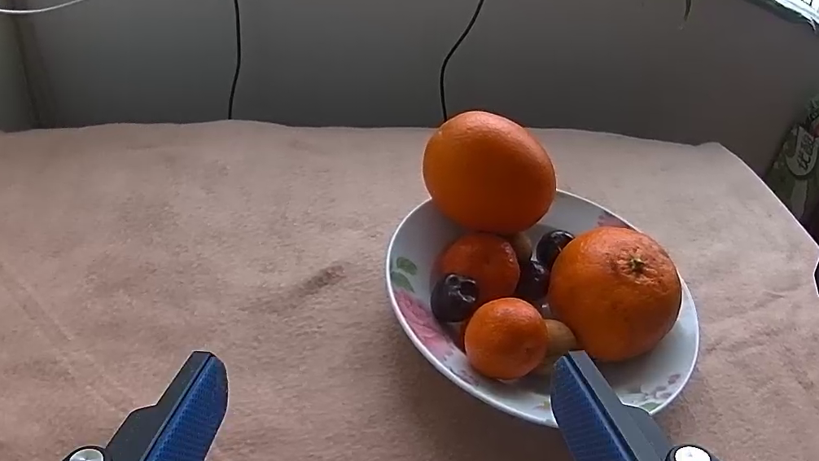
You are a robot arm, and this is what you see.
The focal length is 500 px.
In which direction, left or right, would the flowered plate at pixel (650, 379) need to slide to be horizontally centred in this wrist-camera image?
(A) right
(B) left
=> B
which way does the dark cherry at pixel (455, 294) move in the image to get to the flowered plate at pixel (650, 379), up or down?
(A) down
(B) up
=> A
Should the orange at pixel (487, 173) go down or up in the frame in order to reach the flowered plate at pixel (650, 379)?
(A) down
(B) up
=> A
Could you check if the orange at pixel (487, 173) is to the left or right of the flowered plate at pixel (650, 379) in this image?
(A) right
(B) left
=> B
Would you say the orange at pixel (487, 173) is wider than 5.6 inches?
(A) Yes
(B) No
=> B
